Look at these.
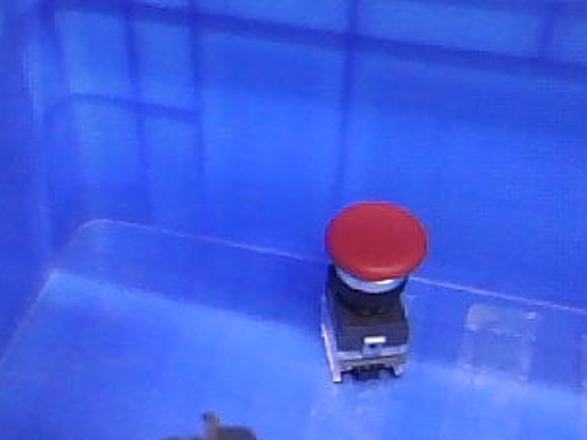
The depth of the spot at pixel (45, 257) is 42.7 cm.
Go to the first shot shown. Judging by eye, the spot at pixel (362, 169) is 39.8 cm from the camera.
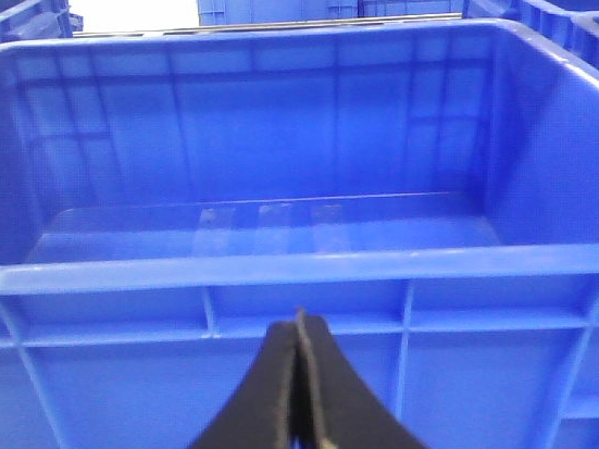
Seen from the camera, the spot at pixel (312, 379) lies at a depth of 8.8 cm.
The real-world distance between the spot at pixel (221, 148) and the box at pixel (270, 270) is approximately 31.1 cm.
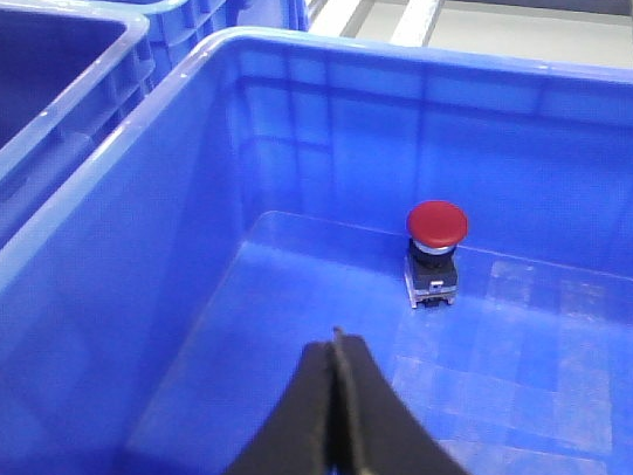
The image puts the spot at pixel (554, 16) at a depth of 86.4 cm.
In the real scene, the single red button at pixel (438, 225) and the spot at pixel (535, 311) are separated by 9.9 cm, point to point.
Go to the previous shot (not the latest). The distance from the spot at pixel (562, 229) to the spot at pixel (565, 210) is 1.3 cm.
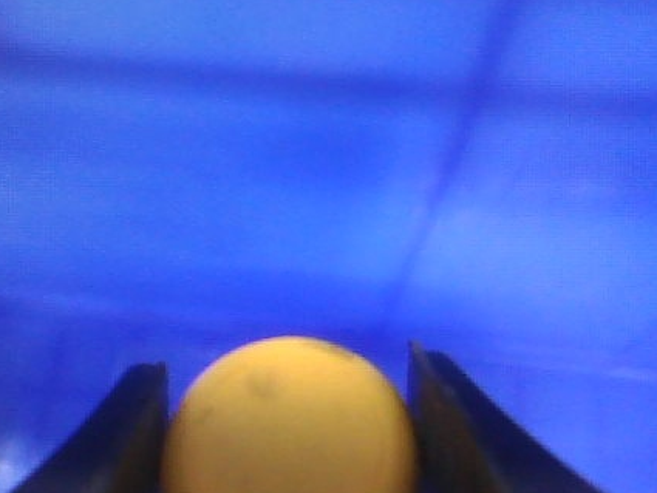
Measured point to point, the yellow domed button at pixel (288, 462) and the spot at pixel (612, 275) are 7.3 cm apart.
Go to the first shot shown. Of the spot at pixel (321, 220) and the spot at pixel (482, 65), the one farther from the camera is the spot at pixel (321, 220).
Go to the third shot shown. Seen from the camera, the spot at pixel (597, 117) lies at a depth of 32.0 cm.
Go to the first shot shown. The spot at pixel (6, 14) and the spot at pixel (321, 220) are 15.9 cm apart.
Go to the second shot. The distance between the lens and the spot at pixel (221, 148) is 46.1 cm.
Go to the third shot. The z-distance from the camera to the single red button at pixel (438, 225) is 34.8 cm.
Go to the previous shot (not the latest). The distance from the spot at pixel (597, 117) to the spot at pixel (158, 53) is 28.5 cm.
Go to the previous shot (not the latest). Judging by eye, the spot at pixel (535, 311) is 38.3 cm from the camera.
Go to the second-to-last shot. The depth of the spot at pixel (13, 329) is 23.6 cm.
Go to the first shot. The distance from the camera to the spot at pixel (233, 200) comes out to 42.8 cm.
